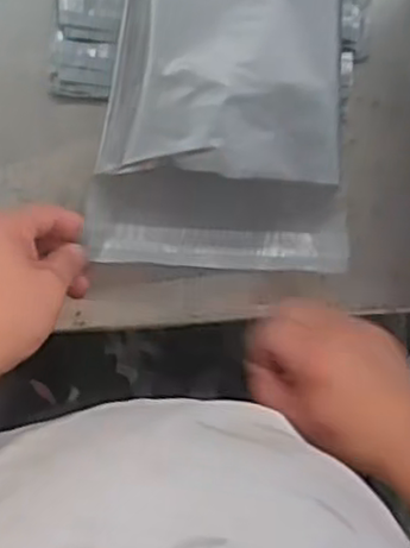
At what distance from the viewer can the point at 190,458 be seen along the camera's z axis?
383mm

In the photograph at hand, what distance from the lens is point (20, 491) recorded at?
1.223 ft

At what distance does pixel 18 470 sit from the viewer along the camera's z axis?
39.9cm

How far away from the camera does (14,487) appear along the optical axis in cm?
37.8

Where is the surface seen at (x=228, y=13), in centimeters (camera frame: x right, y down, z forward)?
(1.6, -17.1, 52.7)

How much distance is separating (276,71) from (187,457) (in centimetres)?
27.0

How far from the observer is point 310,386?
0.576 meters

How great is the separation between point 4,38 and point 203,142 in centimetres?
18.8

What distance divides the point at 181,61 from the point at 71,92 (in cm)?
10.9

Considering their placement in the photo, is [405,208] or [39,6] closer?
[39,6]

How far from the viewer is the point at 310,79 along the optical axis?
1.780 ft

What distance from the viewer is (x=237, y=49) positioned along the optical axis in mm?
528

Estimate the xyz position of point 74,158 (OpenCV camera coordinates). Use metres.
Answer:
(-0.099, -0.088, 0.610)

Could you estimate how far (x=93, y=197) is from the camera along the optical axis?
0.559m

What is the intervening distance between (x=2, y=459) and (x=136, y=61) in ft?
0.874

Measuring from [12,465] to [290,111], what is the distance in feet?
0.938

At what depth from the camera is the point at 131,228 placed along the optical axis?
0.608m

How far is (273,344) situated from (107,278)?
13.4cm

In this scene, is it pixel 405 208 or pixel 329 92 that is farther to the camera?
pixel 405 208

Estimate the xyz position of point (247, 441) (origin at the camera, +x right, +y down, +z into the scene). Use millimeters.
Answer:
(20, 83, 425)
